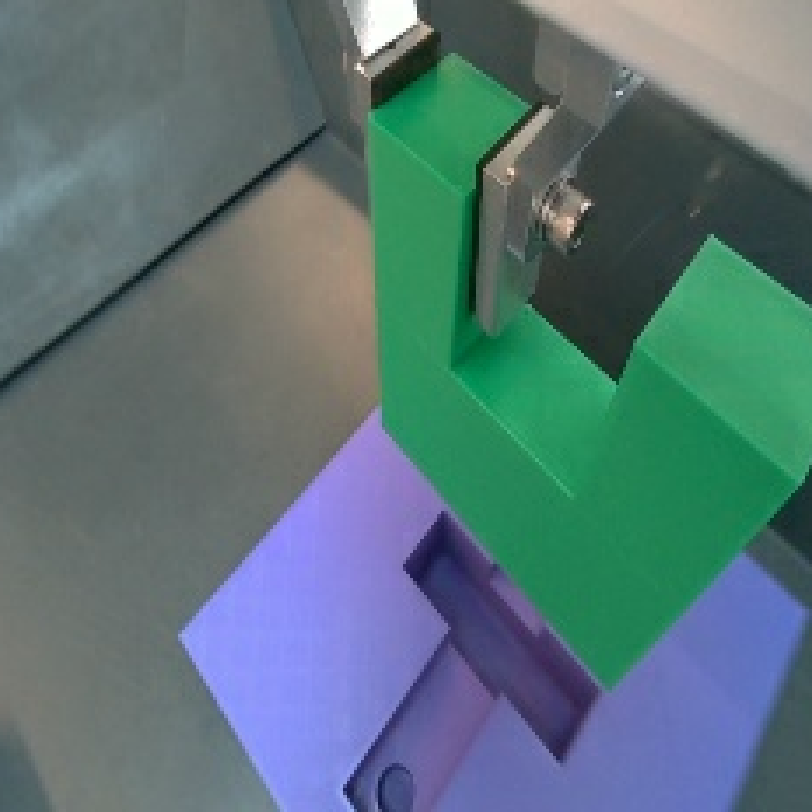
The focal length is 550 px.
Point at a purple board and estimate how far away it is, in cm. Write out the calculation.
Location: (365, 635)
Edge pixels: (232, 576), (742, 769)
Size in the image = √((742 − 232)² + (769 − 576)²) = 545 px
True size ≈ 25.8 cm
Depth = focal length × true size / size in the image = 550 × 25.8 / 545 = 26.0 cm
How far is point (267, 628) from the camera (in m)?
0.276
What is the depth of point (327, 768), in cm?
25.0
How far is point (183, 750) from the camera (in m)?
0.299
